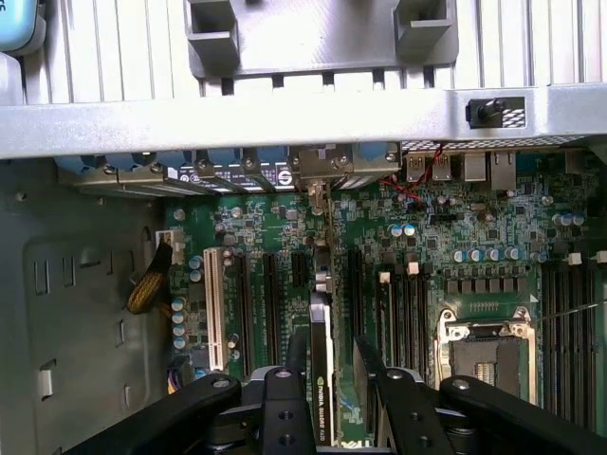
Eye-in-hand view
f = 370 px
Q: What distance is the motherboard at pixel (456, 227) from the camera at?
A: Roughly 272 millimeters.
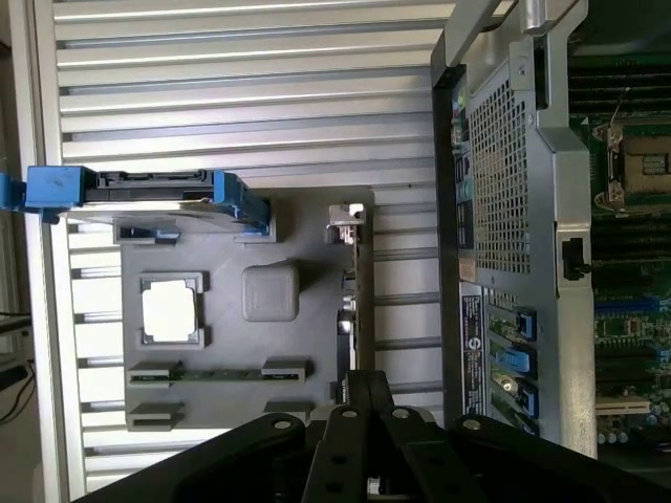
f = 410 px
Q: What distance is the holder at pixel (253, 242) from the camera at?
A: Roughly 322 millimeters.
